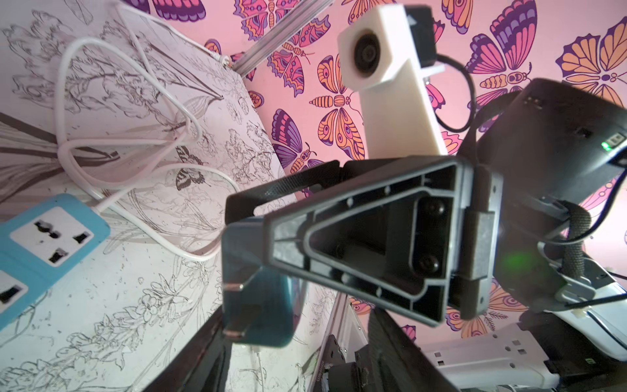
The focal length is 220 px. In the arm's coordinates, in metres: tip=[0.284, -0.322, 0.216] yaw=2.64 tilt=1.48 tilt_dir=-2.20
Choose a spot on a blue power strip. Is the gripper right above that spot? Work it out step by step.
Blue power strip: pixel (43, 237)
Where the gripper would land: (303, 316)
Error right in the image ≈ -0.088 m
Error up in the image ≈ 0.065 m
Image right, in the arm's axes = (cos(yaw), sin(yaw)) = (cos(2.64), sin(2.64)) = (-0.877, 0.481)
Image up, in the arm's axes = (-sin(yaw), cos(yaw)) = (-0.481, -0.877)
Move = error right * image right + error up * image up = -0.088 * (-0.877, 0.481) + 0.065 * (-0.481, -0.877) = (0.046, -0.099) m
New position = tip + move = (0.284, -0.322) + (0.046, -0.099) = (0.330, -0.421) m
Distance to move = sqrt(0.046^2 + (-0.099)^2) = 0.109 m
Lined up (within 0.02 m)? 0.109 >= 0.02, so no
